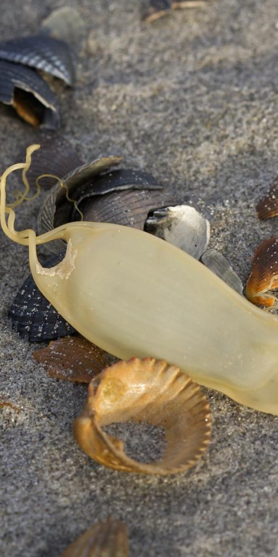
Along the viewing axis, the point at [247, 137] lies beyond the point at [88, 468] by 6 centimeters.
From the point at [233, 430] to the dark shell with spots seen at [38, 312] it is 6 centimeters.
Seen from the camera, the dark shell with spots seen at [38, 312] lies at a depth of 23 centimeters.
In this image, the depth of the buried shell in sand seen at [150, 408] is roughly 21 centimeters.
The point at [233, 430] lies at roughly 21 centimeters from the camera.
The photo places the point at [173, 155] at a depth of 26 centimeters.
